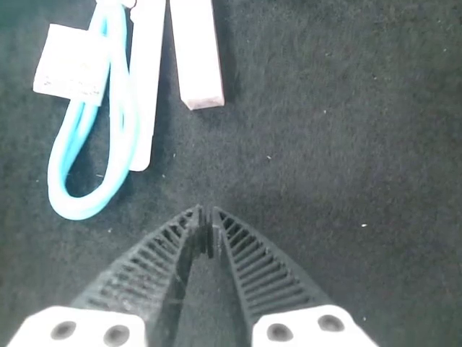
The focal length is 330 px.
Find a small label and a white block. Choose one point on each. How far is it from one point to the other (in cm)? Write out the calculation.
Small label: at (73, 69), depth ≈ 14.8 cm
White block: at (195, 35), depth ≈ 13.2 cm
Offset across the image ≈ 5.7 cm
Depth offset = 14.8 - 13.2 = 1.6 cm
Total distance = √(offset across the image² + depth offset²) = √(5.7² + 1.6²) = 5.9 cm
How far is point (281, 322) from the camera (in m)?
0.075
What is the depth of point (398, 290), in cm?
13.5
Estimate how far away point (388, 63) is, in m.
0.140
